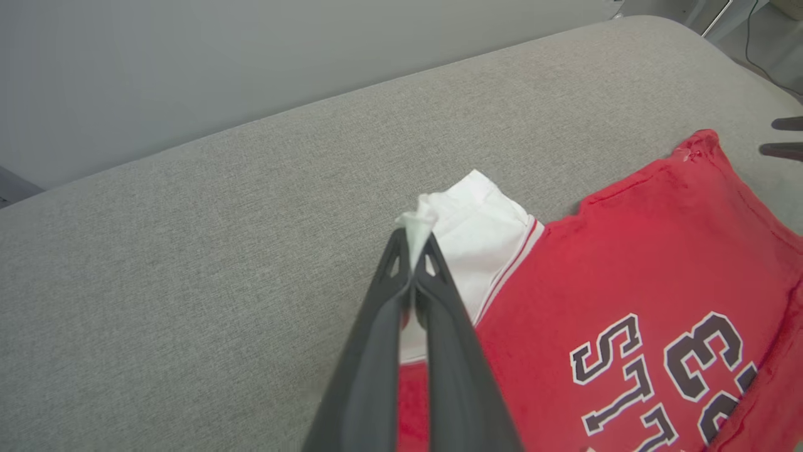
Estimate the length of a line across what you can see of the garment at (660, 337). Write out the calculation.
Real size ≈ 19.2 cm
Endpoints: (580, 206), (717, 431)
Size in the image = √((717 − 580)² + (431 − 206)²) = 263 px
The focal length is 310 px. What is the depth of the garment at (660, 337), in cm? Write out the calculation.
Distance = focal length × real size ÷ size in the image = 310 × 19.2 ÷ 263 = 22.6 cm
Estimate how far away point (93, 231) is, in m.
0.225
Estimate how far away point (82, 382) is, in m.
0.179
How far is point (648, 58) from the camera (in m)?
0.404
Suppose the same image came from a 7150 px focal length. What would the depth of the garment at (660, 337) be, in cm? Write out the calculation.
Distance = focal length × real size ÷ size in the image = 7150 × 19.2 ÷ 263 = 522.0 cm
